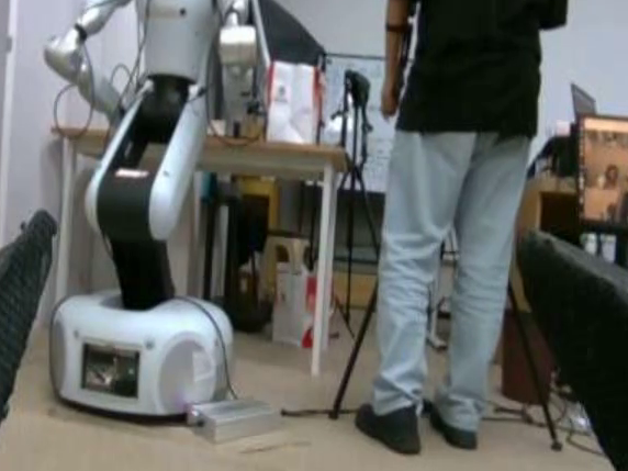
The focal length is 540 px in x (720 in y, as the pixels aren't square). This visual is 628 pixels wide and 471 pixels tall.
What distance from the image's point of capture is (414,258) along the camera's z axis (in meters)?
1.45

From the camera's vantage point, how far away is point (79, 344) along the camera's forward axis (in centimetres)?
131.3

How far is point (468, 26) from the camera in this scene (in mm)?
1378

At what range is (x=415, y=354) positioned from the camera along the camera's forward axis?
1.44 m

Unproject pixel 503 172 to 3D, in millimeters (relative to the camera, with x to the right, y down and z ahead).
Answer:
(487, -121, 1473)

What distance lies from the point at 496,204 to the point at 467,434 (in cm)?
46.5

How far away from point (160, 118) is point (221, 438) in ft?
2.33

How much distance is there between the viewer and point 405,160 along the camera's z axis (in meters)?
1.47

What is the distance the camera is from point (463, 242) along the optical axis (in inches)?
60.89

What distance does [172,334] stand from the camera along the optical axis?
4.351 ft

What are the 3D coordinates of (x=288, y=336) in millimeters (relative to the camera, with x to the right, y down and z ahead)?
(-123, 344, 2431)

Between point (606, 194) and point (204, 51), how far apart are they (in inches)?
53.35

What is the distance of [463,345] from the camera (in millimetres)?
1506

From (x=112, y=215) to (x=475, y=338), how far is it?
3.243 ft

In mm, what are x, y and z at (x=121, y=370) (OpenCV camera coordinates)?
(-488, 257, 1304)

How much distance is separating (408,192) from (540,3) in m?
0.47

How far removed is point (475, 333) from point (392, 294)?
0.24 m

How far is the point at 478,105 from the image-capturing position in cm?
139.4
